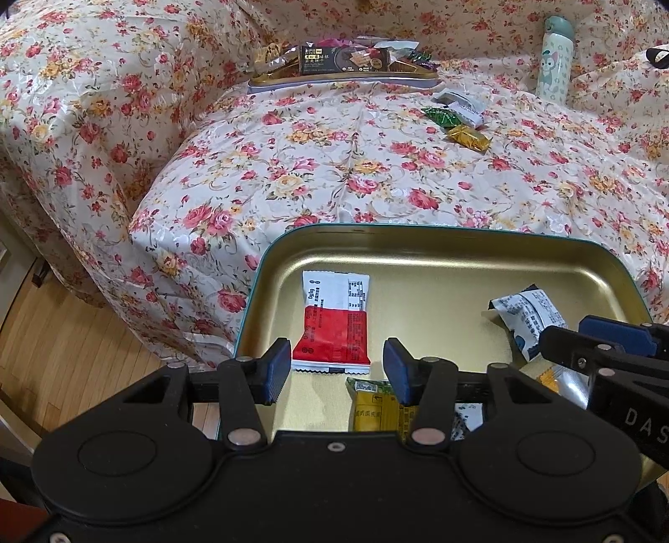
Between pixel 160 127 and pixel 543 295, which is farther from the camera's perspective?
pixel 160 127

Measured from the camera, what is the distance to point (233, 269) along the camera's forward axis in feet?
0.847

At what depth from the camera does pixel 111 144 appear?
0.275m

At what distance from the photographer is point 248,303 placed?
184mm

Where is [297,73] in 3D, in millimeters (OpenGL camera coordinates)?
(-63, 303, -404)

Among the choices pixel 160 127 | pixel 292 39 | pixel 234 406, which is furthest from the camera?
pixel 292 39

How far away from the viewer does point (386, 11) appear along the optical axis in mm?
424

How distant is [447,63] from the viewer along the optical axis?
19.60 inches

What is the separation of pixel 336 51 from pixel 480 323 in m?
0.430

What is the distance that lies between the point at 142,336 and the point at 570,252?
571 millimetres

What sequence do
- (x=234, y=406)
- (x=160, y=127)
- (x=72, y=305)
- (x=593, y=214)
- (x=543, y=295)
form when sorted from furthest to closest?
1. (x=72, y=305)
2. (x=160, y=127)
3. (x=593, y=214)
4. (x=543, y=295)
5. (x=234, y=406)

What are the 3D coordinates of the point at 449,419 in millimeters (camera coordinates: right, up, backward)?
(26, -35, -65)

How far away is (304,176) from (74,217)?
0.268 metres

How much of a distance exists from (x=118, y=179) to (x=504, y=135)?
0.496 meters

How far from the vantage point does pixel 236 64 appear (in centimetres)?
44.5

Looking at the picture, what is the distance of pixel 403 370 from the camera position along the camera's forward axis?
0.102 meters

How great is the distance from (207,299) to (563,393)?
300mm

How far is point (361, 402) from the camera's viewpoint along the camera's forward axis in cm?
15.6

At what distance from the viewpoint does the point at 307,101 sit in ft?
1.229

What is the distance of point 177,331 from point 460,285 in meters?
0.365

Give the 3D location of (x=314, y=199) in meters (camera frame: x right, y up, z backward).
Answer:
(-0.020, 0.064, -0.267)

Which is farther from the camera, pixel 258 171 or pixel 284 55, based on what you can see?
pixel 284 55
